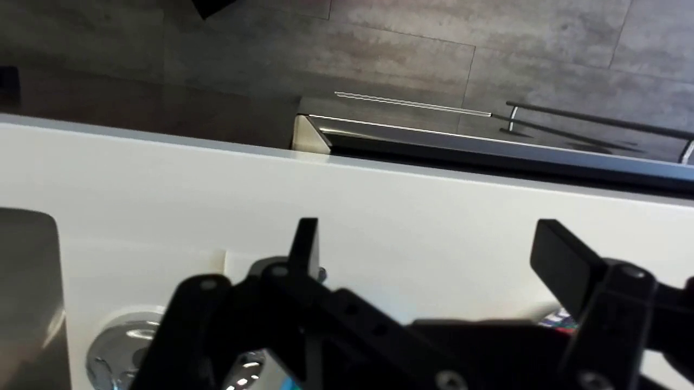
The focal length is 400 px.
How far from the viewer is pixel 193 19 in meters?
1.159

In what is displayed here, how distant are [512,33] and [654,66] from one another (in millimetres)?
523

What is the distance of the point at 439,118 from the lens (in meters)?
1.282

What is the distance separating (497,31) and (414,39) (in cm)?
26.5

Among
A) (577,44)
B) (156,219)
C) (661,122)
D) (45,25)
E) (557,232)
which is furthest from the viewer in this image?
(661,122)

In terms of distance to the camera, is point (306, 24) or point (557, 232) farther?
point (306, 24)

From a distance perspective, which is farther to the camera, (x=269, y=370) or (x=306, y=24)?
(x=306, y=24)

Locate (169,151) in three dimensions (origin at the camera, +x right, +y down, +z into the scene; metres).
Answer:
(-0.177, -0.044, 0.392)

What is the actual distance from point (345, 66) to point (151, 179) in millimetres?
939

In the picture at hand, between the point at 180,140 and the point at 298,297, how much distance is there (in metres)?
0.356

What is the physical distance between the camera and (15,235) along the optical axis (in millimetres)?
409

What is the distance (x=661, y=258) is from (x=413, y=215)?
12.41 inches

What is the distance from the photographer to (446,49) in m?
1.249

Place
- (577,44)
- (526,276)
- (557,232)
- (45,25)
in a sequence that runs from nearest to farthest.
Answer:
(557,232) < (526,276) < (45,25) < (577,44)

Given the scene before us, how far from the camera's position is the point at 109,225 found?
411mm

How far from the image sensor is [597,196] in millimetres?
453

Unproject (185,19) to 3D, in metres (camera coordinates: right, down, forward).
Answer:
(-0.475, -0.517, 1.157)

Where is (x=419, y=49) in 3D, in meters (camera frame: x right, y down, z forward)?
(0.220, -0.460, 1.240)

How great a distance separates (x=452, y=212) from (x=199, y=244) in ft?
0.910

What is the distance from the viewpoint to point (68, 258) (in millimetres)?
419

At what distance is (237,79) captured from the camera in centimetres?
121.6

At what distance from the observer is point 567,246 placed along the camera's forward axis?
135mm

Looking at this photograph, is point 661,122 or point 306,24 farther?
point 661,122
